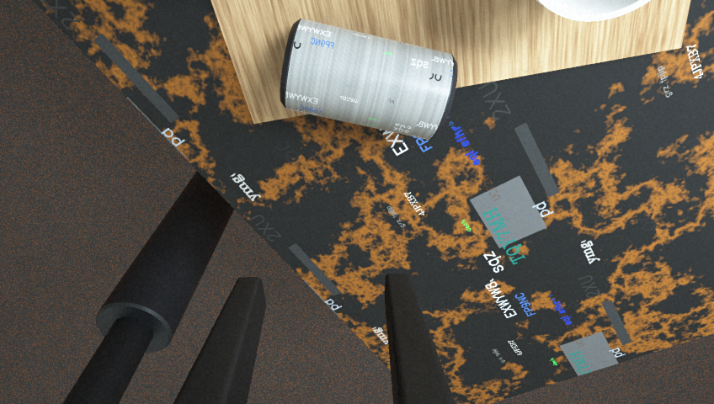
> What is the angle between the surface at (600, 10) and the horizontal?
87 deg
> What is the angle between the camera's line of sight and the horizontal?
57 deg
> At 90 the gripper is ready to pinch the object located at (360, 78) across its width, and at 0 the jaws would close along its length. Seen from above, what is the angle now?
14 deg
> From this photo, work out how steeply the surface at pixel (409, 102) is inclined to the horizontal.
5 deg
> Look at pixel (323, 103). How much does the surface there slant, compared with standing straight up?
67 deg
